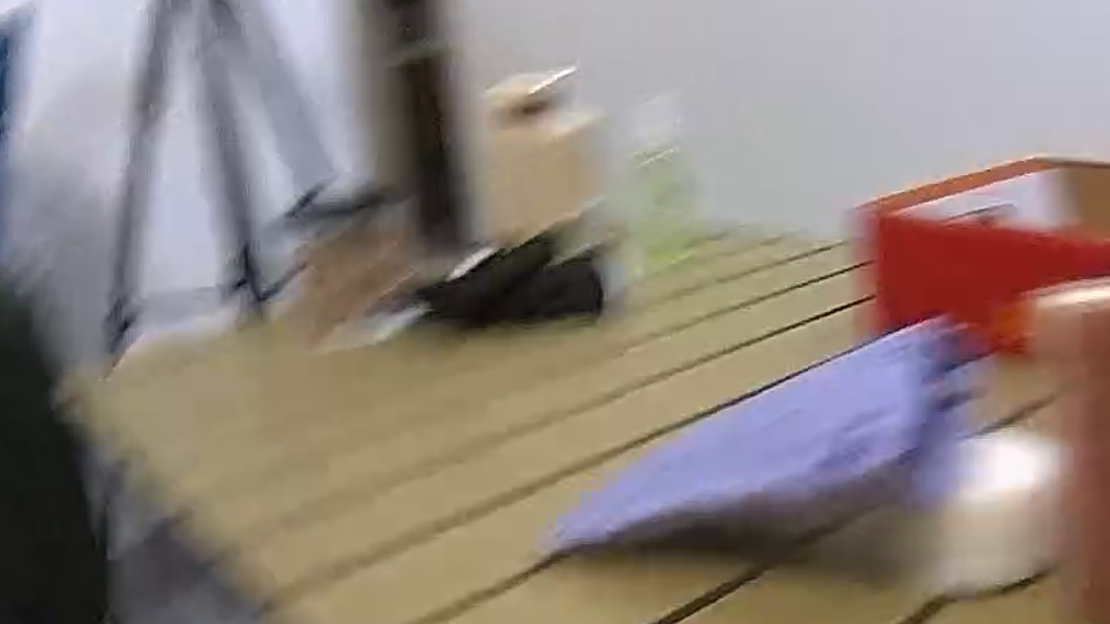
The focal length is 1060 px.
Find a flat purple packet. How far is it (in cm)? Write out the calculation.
Pixel: (787, 452)
Opposite edges: (613, 545), (973, 388)
Apparent size = √((973 − 613)² + (545 − 388)²) = 393 px
True size ≈ 12.7 cm
Distance = focal length × true size / apparent size = 1060 × 12.7 / 393 = 34.3 cm
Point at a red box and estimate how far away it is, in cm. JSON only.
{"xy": [981, 261], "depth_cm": 50.6}
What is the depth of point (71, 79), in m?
1.202
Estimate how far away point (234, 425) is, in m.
0.552
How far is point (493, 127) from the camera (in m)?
0.824
